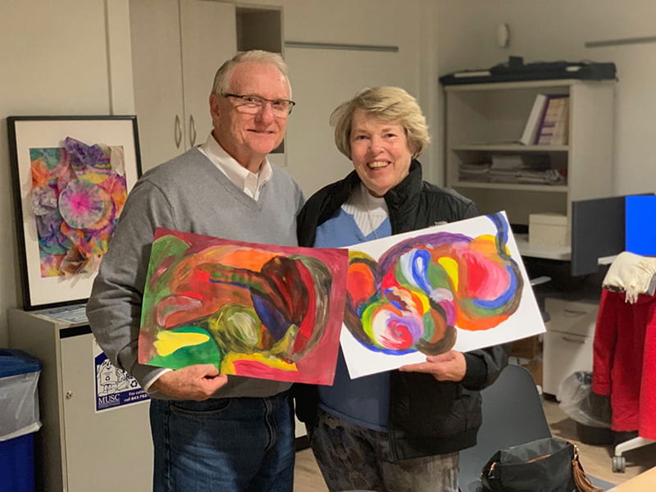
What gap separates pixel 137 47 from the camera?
361cm

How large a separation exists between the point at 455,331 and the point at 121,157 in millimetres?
1959

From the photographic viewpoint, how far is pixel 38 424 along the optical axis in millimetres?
3025

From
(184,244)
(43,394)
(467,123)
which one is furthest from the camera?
(467,123)

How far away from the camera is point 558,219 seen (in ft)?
15.0

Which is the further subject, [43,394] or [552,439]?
[43,394]

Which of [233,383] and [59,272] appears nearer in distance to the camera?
[233,383]

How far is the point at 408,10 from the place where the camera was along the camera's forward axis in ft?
16.4

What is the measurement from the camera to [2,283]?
315cm

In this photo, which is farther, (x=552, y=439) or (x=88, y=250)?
(x=88, y=250)

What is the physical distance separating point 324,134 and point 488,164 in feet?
3.42

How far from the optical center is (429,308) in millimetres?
1832

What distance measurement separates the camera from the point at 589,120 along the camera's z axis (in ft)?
15.0

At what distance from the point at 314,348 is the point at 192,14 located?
237 cm

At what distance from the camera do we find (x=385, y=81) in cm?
492

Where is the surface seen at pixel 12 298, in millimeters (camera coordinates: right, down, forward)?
(-1156, 194, 3184)

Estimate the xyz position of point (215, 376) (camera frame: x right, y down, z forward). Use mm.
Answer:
(-223, 258, 1715)

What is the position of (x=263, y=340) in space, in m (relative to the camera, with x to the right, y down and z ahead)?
(-0.13, 0.19, 1.77)

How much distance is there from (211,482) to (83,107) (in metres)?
1.95

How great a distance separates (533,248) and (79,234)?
243 cm

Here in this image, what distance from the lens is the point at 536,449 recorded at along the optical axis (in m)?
1.92

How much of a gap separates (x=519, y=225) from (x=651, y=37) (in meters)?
1.29

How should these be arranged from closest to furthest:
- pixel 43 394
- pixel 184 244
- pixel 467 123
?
1. pixel 184 244
2. pixel 43 394
3. pixel 467 123
